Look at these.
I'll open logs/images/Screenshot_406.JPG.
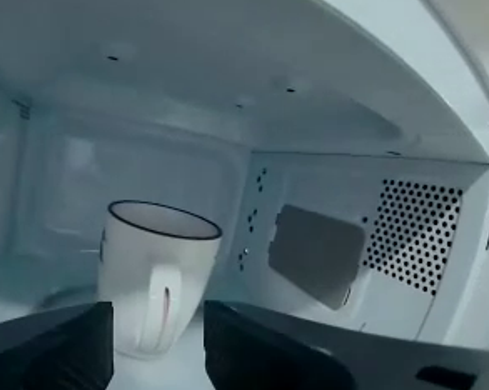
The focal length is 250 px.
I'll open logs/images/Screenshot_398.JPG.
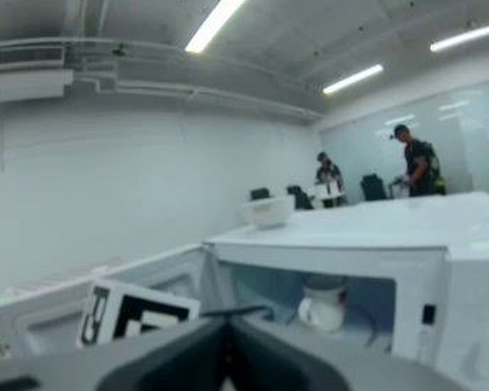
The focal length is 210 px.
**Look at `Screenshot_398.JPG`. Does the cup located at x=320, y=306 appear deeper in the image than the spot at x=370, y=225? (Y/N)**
Y

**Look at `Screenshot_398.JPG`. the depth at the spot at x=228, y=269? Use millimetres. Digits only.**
379

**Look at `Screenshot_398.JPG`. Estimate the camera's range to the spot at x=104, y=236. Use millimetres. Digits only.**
2409

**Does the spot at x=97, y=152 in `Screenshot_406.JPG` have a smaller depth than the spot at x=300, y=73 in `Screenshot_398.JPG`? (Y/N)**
Y

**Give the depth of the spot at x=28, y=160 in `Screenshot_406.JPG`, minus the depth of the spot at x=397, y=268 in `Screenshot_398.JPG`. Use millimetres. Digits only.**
31

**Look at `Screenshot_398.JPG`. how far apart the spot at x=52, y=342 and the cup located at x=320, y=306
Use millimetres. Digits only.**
415

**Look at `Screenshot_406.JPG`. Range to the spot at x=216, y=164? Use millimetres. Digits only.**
324

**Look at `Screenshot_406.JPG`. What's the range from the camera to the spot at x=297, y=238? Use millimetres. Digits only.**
261

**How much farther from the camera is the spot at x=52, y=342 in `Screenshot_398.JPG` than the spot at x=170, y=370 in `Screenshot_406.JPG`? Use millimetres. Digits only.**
43

